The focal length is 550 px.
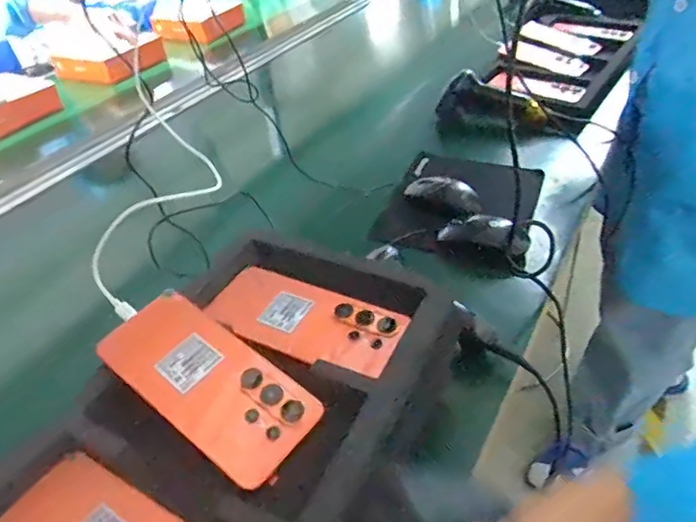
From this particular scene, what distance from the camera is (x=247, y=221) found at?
0.723 meters

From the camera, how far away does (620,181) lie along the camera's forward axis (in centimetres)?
96.7

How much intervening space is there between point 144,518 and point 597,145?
0.890 metres

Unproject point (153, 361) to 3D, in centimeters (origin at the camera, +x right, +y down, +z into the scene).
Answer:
(-14.5, 7.5, 40.8)

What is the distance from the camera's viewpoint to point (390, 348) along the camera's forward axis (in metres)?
0.433

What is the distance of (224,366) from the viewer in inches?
16.01

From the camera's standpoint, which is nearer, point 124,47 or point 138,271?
point 138,271

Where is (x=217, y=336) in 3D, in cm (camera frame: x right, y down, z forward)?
(-10.1, 5.8, 42.3)

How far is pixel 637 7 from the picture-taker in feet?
4.170

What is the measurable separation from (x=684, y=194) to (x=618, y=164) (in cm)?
11.4

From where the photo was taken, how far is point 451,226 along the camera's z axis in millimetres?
690

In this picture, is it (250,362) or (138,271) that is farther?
(138,271)

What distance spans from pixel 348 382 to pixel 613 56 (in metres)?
1.066

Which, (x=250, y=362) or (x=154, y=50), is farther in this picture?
(x=154, y=50)

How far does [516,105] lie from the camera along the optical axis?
0.884 metres

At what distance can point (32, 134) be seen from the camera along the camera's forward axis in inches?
48.66

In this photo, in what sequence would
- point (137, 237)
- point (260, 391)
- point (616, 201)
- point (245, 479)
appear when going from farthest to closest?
1. point (616, 201)
2. point (137, 237)
3. point (260, 391)
4. point (245, 479)

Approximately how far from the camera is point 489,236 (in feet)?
2.213

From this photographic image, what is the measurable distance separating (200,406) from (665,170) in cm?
87.3

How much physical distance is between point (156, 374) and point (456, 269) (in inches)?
16.84

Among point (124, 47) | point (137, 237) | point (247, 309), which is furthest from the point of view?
point (124, 47)

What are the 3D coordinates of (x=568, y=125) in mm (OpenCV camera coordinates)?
(382, -234, 944)

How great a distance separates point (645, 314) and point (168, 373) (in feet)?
3.046
